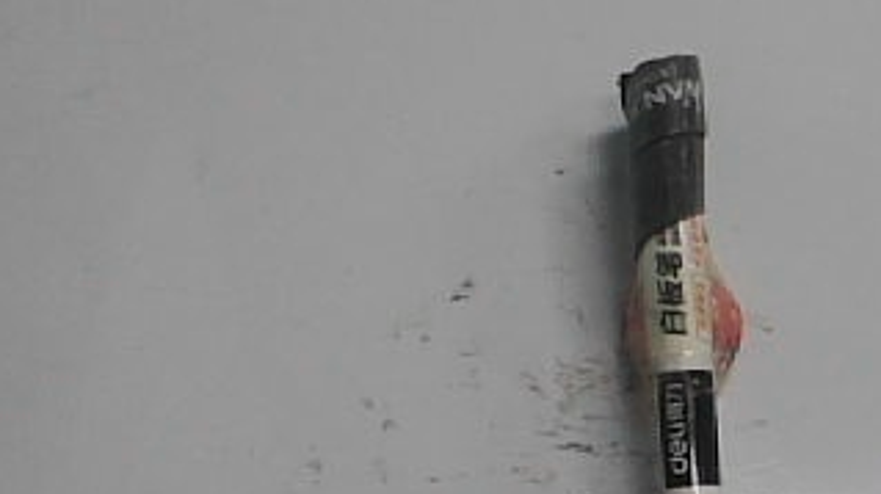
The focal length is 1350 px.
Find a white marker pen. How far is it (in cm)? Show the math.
Location: (683, 315)
Opposite edges: (627, 326), (740, 322)
Apparent size = sqrt((740 - 627)^2 + (326 - 322)^2) = 113 px
True size ≈ 2.9 cm
Depth = focal length * true size / apparent size = 1350 * 2.9 / 113 = 34.6 cm
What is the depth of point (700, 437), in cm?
32.0
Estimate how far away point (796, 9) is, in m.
0.368
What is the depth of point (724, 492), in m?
0.344
